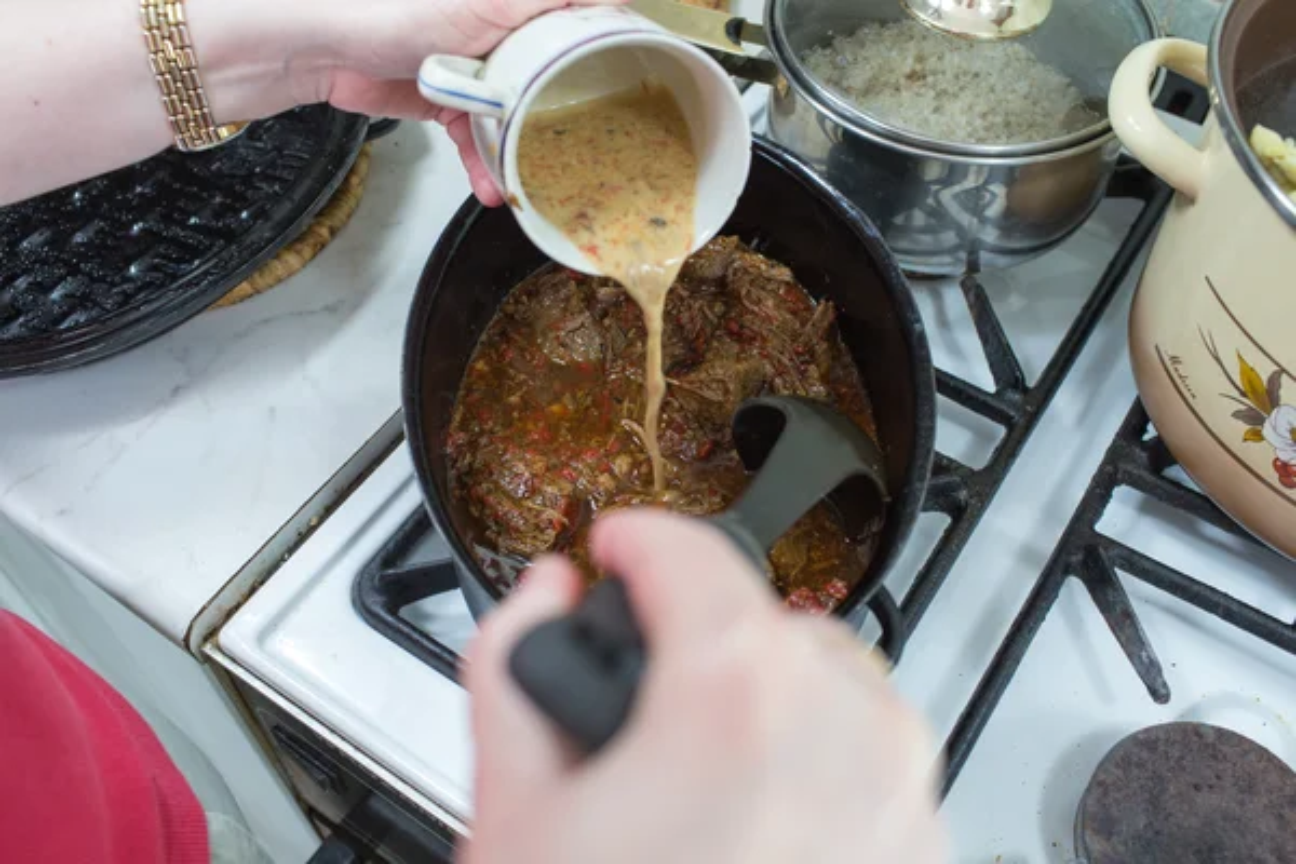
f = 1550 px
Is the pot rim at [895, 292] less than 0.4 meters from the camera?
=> no
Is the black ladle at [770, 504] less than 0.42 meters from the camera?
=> no
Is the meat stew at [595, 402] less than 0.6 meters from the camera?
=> no
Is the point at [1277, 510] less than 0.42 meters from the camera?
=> no
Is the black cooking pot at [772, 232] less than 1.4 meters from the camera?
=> yes
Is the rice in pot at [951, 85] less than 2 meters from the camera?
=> yes
